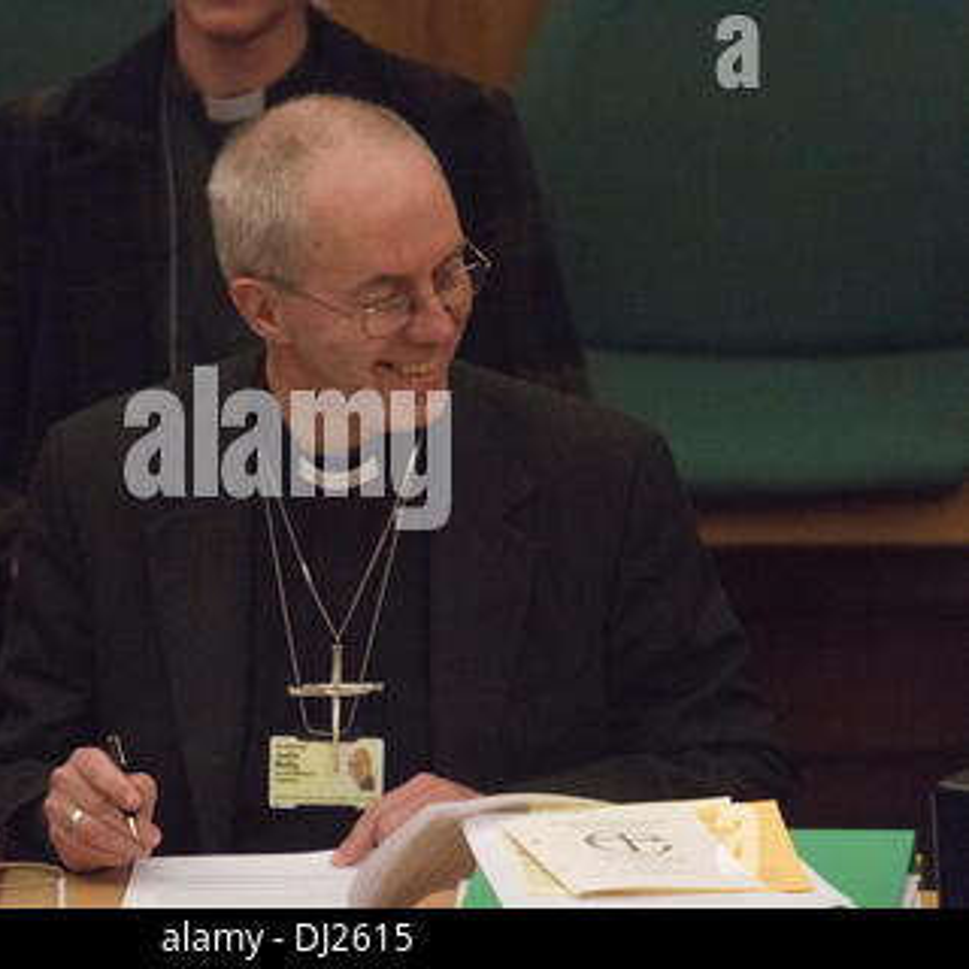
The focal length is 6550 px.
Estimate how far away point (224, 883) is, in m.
4.314
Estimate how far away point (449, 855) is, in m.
4.229
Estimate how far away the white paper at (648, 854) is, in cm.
416.6
